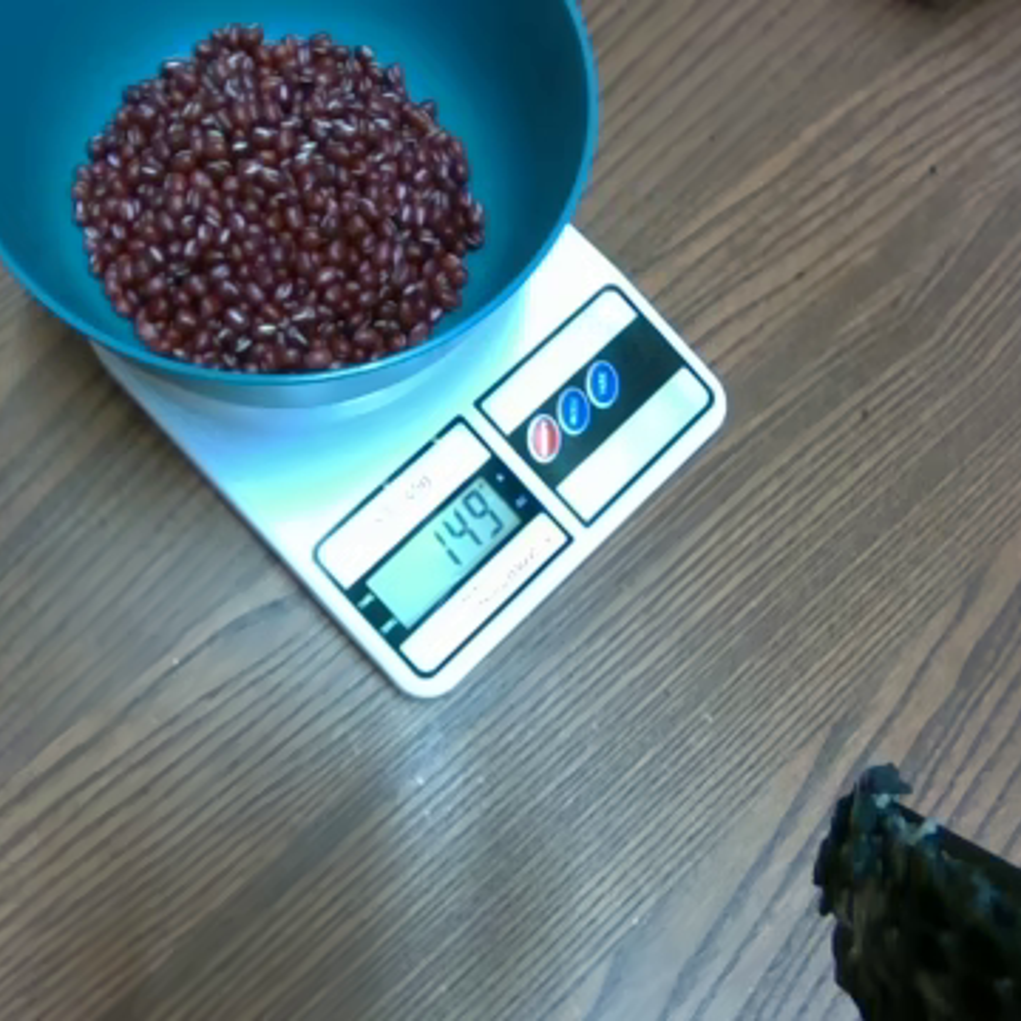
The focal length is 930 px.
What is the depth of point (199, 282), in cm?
27.1
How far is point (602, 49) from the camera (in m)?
0.37
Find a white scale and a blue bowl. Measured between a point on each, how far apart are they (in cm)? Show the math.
White scale: pixel (435, 494), depth ≈ 29.7 cm
Blue bowl: pixel (43, 60), depth ≈ 26.3 cm
Offset across the image ≈ 16.8 cm
Depth offset = 29.7 - 26.3 = 3.4 cm
Distance = √(offset across the image² + depth offset²) = √(16.8² + 3.4²) = 17.1 cm
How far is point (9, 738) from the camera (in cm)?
28.8
